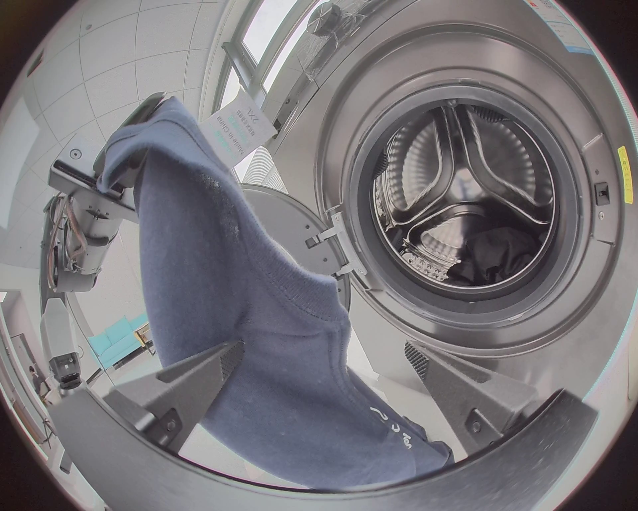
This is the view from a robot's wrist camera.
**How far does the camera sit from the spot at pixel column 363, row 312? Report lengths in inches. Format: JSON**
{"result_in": 15.0}

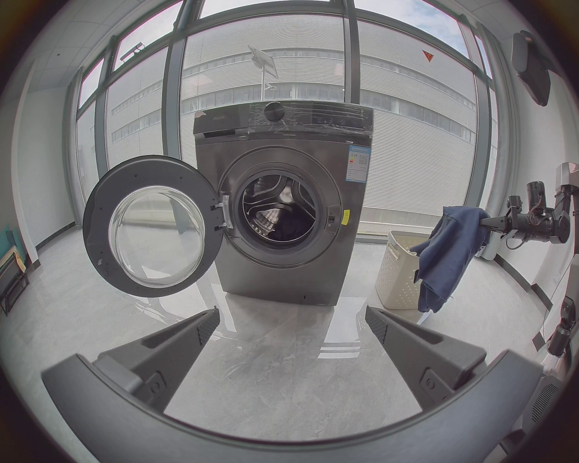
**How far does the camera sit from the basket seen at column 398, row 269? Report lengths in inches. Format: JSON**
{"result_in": 23.9}

